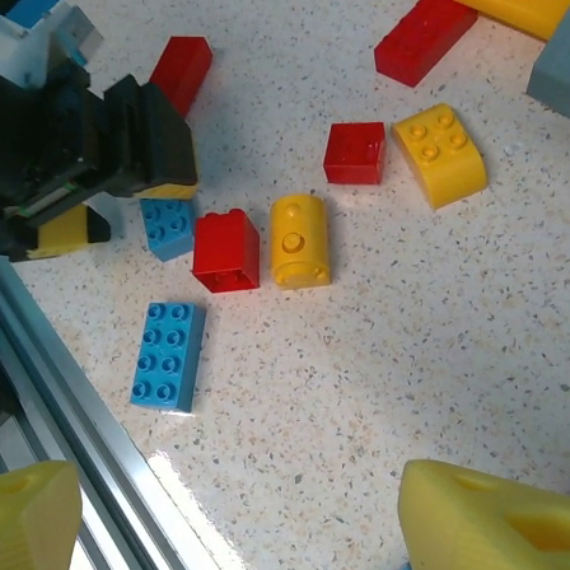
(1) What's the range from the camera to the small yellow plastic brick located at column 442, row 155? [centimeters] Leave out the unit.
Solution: 27.9
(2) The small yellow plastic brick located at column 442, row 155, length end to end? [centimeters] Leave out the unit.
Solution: 5.7
